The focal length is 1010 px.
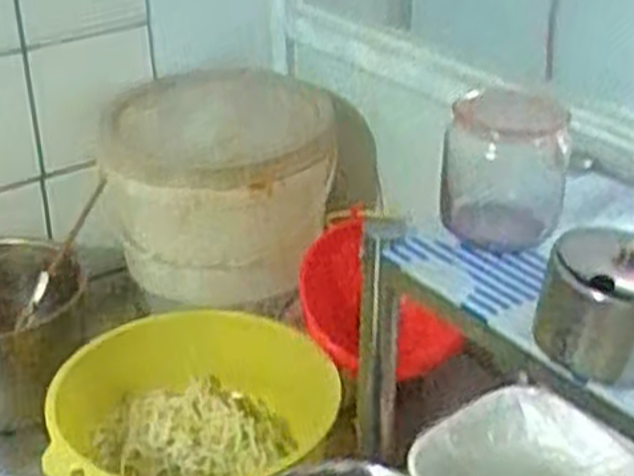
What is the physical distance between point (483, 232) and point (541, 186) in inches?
2.27

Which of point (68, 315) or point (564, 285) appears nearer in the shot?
point (564, 285)

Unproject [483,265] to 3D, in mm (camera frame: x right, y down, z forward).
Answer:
(124, 20, 761)

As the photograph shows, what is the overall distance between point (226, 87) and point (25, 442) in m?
0.442

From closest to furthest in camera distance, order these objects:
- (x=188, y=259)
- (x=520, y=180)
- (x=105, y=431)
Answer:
(x=520, y=180)
(x=105, y=431)
(x=188, y=259)

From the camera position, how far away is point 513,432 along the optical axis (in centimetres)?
88.3

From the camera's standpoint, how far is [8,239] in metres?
1.196

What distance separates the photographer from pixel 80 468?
0.828 m

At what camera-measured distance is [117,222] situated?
1168 millimetres

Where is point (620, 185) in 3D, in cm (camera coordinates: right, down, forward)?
(25.2, -4.4, 85.3)

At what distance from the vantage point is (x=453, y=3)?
1.320m

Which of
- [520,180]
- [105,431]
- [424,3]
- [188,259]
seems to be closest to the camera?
[520,180]

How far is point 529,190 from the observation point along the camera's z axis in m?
0.794

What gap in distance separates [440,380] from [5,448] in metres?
0.467

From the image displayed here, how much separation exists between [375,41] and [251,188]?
1.349 feet

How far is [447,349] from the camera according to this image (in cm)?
96.4

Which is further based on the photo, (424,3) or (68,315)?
(424,3)

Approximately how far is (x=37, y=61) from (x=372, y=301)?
2.069ft

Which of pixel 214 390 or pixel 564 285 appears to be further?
pixel 214 390

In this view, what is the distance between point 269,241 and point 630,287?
1.795 ft

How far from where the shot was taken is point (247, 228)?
1074 millimetres

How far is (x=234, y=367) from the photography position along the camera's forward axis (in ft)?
3.450

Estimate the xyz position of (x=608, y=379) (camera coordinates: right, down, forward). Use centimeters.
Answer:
(17.4, 8.5, 61.3)
